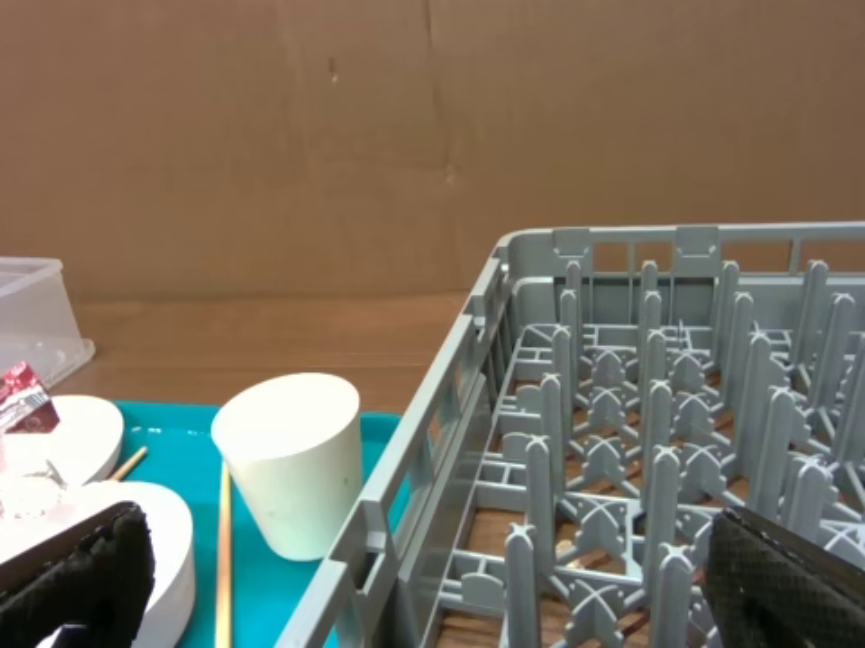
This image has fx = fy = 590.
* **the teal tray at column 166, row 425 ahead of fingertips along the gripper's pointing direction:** 31.9 cm
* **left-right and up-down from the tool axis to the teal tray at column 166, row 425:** left by 21.2 cm; down by 20.0 cm
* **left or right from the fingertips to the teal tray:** left
